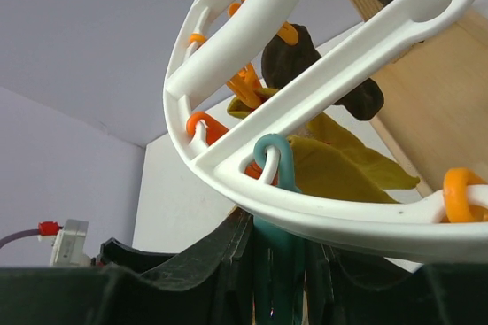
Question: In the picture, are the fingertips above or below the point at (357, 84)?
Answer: The fingertips appear below the point at (357, 84) in the picture.

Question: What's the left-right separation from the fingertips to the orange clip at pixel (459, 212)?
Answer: Best guess: 3.8 cm right.

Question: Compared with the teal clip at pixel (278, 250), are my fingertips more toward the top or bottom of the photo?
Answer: The fingertips are nearer the top of the photo than the teal clip at pixel (278, 250).

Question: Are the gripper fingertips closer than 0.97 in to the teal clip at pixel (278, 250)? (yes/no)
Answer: No

